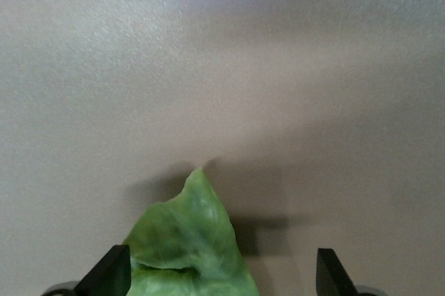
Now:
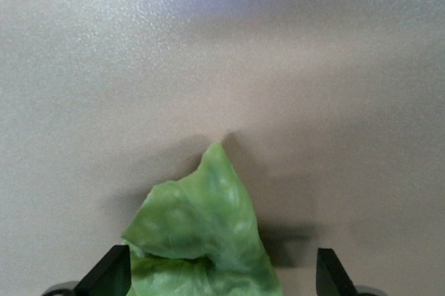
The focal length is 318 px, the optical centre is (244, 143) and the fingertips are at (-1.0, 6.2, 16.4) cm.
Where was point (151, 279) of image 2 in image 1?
[144, 288]
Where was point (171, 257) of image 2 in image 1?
[161, 267]
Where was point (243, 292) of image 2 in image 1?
out of view
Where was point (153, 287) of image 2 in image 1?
[146, 295]
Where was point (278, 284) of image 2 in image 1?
[256, 290]
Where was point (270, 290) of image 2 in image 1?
[249, 295]
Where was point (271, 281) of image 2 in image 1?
[249, 287]
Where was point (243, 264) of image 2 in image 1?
[223, 272]
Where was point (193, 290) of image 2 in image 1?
out of view
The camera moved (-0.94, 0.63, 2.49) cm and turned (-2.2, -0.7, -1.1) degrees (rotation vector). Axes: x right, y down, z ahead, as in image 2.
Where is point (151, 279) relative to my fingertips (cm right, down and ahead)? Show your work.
Match in image 1: (144, 288)
Lens distortion: small
Corrected for the turn = (144, 288) rotated by (2.2, 0.7, 1.1) degrees = (147, 271)
Parallax in y = 271 − 279 = -8 px, too small to triangulate
Estimated depth ≈ 15.0 cm
Right of the camera = (x − centre x) × depth / focal length = (151 − 244) × 15.0 / 318 = -4.4 cm
Down from the camera = (y − centre y) × depth / focal length = (279 − 143) × 15.0 / 318 = 6.4 cm
Offset = (right, down, depth) − fingertips = (-4.4, 6.4, 15.0) − (-1.0, 6.2, 16.4) = (-3.4, 0.2, -1.4) cm
Would closing now pinch that exact spot? maybe
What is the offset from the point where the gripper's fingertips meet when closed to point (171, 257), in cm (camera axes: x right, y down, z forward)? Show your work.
Match in image 1: (161, 267)
Lens distortion: small
Corrected for the turn = (161, 267) rotated by (2.2, 0.7, 1.1) degrees = (164, 251)
Parallax in x = 164 − 171 = -7 px, too small to triangulate
Estimated depth ≈ 14.5 cm
Right of the camera = (x − centre x) × depth / focal length = (171 − 244) × 14.5 / 318 = -3.3 cm
Down from the camera = (y − centre y) × depth / focal length = (257 − 143) × 14.5 / 318 = 5.2 cm
Offset = (right, down, depth) − fingertips = (-3.3, 5.2, 14.5) − (-1.0, 6.2, 16.4) = (-2.3, -1.0, -1.9) cm
Would closing now pinch that exact spot? maybe
